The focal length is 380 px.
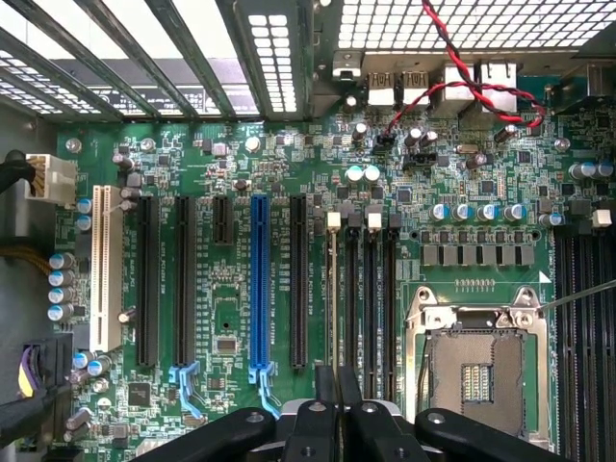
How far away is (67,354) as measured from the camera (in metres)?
0.202

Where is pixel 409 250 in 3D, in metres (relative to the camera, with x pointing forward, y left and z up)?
(0.207, -0.056, -0.008)

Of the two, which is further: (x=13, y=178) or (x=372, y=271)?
(x=372, y=271)

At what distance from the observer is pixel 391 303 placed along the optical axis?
0.672ft

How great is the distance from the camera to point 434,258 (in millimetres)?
203

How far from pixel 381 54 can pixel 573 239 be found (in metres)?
0.143

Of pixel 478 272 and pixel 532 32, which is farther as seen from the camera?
pixel 478 272

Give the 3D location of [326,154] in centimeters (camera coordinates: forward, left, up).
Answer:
(21.0, -1.1, 4.5)

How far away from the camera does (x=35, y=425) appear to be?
0.153 meters

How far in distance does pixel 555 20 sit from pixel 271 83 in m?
0.119

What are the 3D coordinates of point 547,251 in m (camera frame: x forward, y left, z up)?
(0.206, -0.132, -0.009)

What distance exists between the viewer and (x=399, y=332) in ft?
0.672

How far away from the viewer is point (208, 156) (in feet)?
0.691

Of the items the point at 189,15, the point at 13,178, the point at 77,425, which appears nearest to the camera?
the point at 189,15

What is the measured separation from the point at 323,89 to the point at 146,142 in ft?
0.337

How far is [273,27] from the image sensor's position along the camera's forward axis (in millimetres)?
122

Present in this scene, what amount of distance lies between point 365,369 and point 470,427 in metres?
0.103

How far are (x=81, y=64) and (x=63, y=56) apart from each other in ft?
0.047

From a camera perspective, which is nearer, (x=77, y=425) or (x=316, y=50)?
(x=316, y=50)

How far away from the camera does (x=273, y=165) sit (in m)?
0.210

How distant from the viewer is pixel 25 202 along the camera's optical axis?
0.196 metres

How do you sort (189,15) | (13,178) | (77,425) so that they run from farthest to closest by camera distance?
(77,425)
(13,178)
(189,15)

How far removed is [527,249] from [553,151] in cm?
5.8
